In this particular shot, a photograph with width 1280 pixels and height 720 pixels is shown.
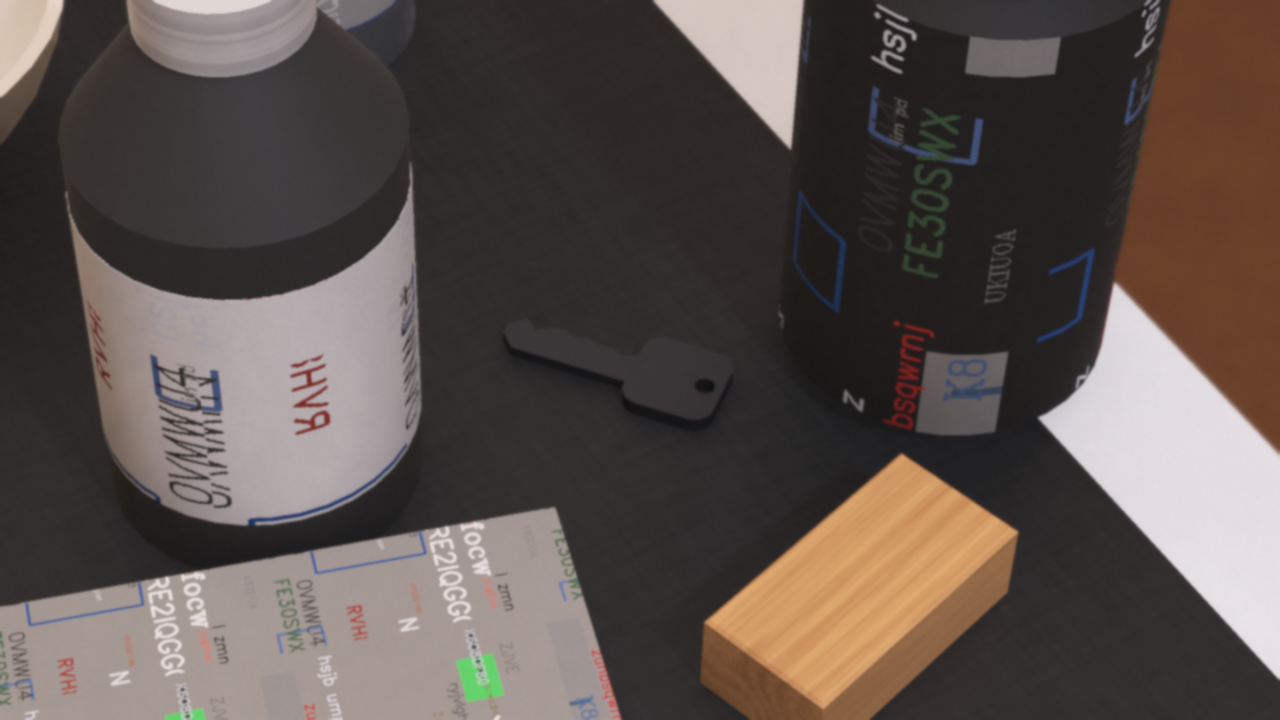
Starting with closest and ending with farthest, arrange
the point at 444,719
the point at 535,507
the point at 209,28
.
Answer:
1. the point at 209,28
2. the point at 444,719
3. the point at 535,507

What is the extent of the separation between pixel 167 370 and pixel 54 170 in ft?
0.404

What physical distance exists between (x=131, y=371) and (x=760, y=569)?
0.120 metres

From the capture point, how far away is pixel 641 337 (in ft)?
1.915

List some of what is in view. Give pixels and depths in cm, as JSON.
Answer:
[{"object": "bottle", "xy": [247, 278], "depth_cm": 48.4}]

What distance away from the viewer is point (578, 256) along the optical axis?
1.964 feet

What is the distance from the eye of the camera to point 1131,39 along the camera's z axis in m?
0.500

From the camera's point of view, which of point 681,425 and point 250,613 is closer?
point 250,613

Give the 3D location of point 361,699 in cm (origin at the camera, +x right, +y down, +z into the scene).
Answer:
(-4.7, 5.8, 50.8)

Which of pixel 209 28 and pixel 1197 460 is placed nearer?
pixel 209 28

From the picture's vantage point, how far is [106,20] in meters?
0.644

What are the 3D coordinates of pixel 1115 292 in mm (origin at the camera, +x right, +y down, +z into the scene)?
(95, -13, 596)

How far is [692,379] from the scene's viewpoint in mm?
572

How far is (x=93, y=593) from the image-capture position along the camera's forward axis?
52.2 cm

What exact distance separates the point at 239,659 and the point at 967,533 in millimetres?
129

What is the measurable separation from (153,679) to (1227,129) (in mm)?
1272

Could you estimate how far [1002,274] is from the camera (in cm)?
52.9

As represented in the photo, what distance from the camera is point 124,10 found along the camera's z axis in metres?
0.647
